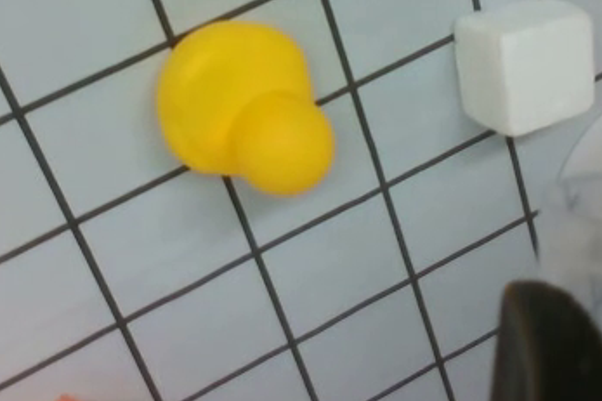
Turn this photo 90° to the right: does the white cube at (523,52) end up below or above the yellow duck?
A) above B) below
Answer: B)
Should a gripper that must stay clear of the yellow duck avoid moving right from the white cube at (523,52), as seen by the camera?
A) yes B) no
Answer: B)
